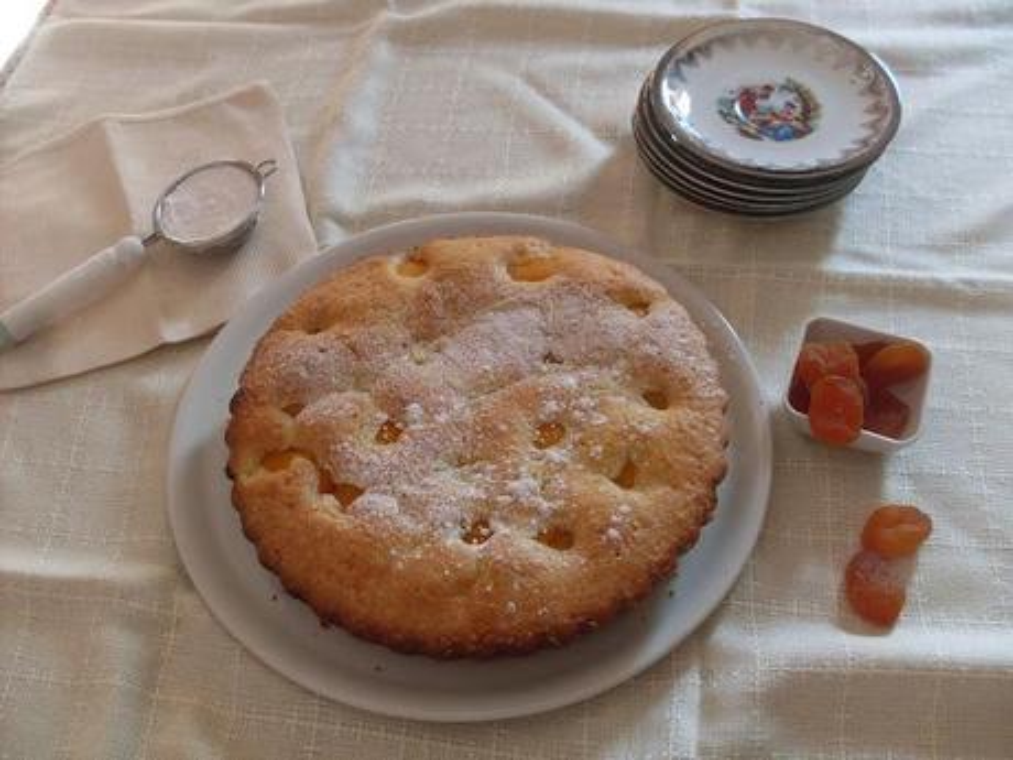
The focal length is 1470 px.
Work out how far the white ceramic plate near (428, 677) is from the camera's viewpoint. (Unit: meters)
about 0.714 m
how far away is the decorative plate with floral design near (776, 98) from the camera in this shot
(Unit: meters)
about 0.944 m
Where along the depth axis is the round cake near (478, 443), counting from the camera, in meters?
about 0.736 m
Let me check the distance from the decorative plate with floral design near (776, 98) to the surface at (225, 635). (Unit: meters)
about 0.487 m
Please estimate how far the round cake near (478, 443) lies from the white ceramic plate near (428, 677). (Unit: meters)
about 0.117 m
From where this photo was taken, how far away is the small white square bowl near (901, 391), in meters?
about 0.806 m
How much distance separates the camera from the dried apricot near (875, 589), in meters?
about 0.745 m
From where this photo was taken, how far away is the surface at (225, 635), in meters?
about 0.736 m
